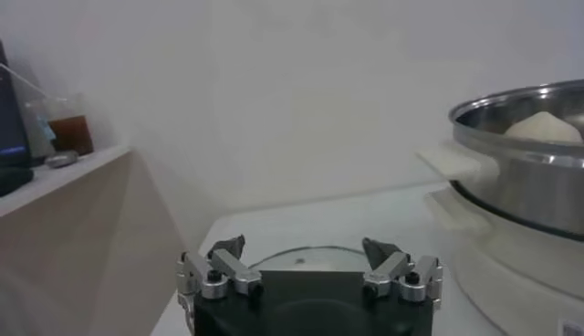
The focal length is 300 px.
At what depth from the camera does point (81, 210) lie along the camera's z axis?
29.31 inches

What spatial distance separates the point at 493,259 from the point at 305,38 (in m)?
0.48

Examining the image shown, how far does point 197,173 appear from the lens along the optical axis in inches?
27.22

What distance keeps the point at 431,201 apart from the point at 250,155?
1.373 feet

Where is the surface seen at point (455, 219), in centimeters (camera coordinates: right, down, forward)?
(16.0, 4.5, 29.2)

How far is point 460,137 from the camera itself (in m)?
0.29

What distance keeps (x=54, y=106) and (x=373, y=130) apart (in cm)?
66.5

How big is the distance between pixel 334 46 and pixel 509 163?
42.8 cm

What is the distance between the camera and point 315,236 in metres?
0.55

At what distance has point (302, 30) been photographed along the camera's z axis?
576 mm

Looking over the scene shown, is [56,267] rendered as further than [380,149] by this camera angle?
Yes

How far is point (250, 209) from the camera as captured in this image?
711 mm

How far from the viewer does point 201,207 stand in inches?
28.38

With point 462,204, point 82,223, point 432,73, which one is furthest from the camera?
point 82,223

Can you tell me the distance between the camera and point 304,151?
656mm

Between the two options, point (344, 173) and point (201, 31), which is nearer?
point (201, 31)

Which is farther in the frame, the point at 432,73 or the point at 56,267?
the point at 56,267

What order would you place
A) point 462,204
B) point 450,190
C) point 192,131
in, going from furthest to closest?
point 192,131, point 450,190, point 462,204

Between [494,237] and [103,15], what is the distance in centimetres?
74.2

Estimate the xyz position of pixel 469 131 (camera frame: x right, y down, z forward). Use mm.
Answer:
(162, -37, 272)

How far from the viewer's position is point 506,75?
58.5 cm

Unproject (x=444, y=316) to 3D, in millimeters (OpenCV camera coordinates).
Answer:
(171, 160, 334)

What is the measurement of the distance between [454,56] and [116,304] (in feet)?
3.40
